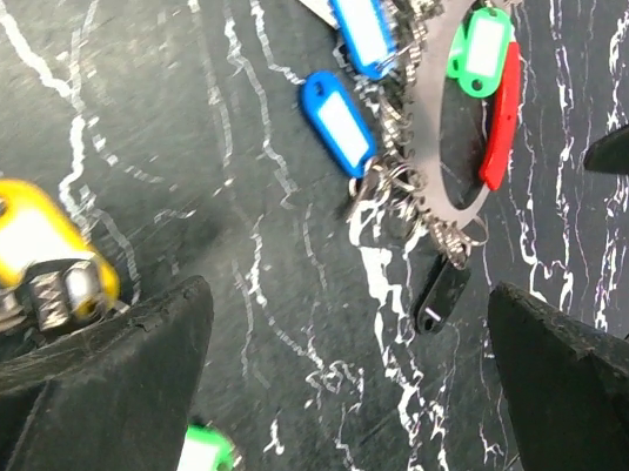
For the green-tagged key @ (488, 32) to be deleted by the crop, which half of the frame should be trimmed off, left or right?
right
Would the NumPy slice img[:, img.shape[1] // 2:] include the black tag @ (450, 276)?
yes
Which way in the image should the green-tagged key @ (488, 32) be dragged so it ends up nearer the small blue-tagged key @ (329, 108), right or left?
left
